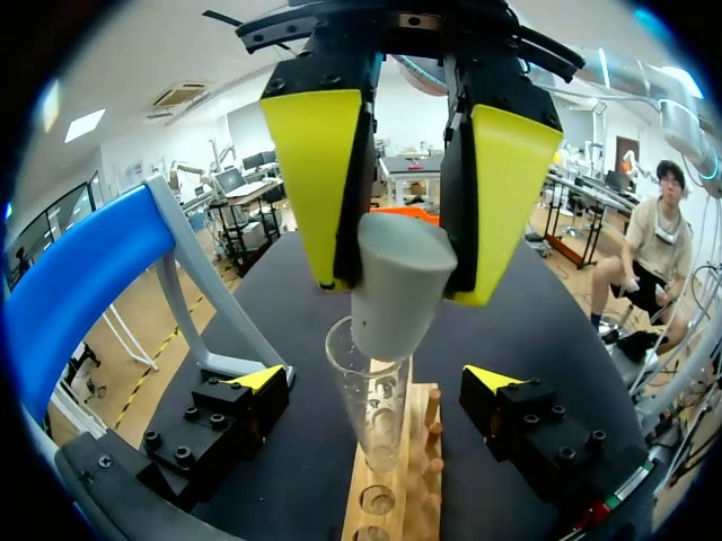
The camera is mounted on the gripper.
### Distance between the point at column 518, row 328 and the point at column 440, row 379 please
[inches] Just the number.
6.0

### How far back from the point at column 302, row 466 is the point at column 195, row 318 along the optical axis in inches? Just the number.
55.5

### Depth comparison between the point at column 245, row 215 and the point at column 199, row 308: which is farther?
point at column 245, row 215

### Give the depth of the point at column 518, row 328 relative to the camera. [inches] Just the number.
12.1

